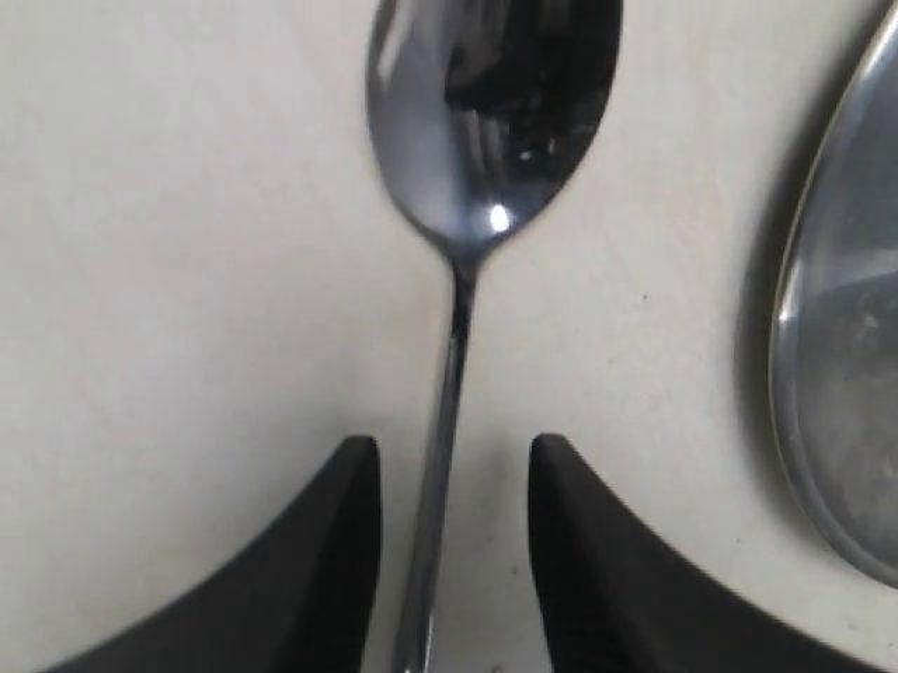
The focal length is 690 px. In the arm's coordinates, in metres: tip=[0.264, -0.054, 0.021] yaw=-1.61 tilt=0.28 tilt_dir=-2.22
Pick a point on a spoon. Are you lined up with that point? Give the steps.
Spoon: at (487, 90)
Going straight down, the gripper lands at: (428, 407)
Error right in the picture ≈ 0.011 m
Error up in the picture ≈ 0.062 m
Picture right, in the arm's axes = (cos(yaw), sin(yaw)) = (cos(-1.61), sin(-1.61)) = (-0.039, -0.999)
Picture up, in the arm's axes = (-sin(yaw), cos(yaw)) = (0.999, -0.039)
Move = error right * picture right + error up * picture up = 0.011 * (-0.039, -0.999) + 0.062 * (0.999, -0.039) = (0.062, -0.013) m
New position = tip + move = (0.264, -0.054) + (0.062, -0.013) = (0.326, -0.067) m
Length of the move = sqrt(0.062^2 + (-0.013)^2) = 0.063 m
Lined up (within 0.02 m)? 0.063 >= 0.02, so no
